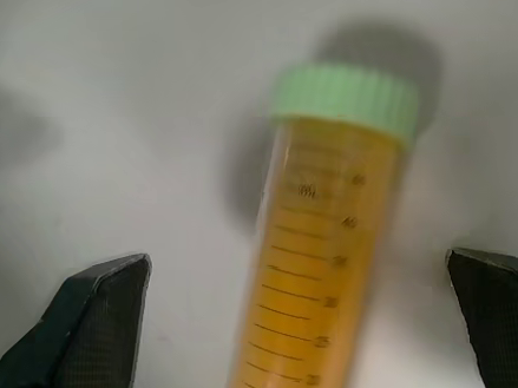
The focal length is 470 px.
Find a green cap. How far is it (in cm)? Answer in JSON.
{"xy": [375, 100], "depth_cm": 9.7}
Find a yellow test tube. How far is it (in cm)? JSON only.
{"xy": [345, 118], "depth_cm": 9.8}
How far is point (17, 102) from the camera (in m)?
0.185
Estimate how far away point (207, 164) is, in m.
0.142
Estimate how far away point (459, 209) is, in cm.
11.0
